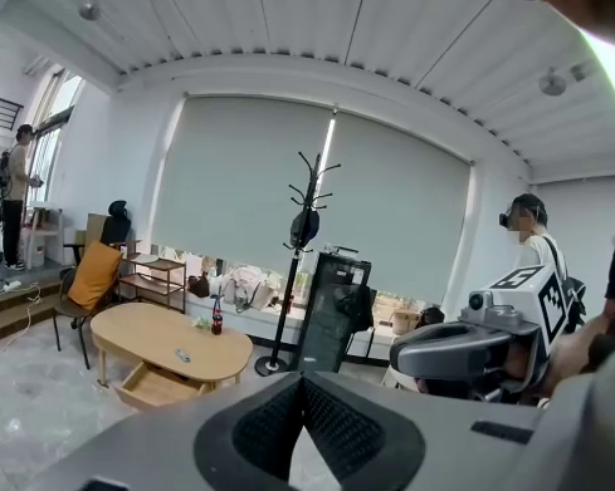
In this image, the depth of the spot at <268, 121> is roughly 1.84 meters.
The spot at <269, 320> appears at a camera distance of 1.67 meters.
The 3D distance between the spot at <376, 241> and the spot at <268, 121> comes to 1.67 meters.
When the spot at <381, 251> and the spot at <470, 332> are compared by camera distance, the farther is the spot at <381, 251>.
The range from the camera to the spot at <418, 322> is 1.76 meters.
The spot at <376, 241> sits 1.85 meters from the camera.
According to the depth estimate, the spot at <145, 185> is 1.63 meters from the camera.
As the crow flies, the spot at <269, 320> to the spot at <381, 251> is 1.29 meters.
